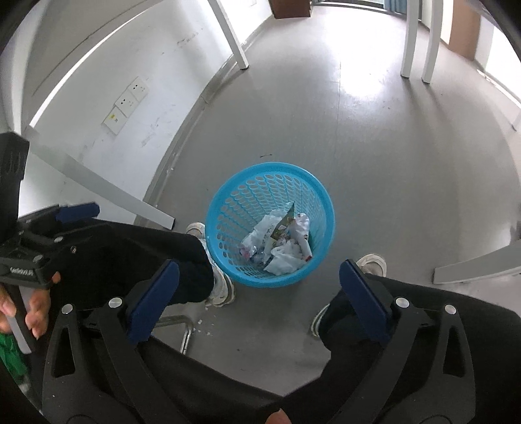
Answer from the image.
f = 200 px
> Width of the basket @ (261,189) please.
25.6 cm
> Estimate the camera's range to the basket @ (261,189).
48.8 cm
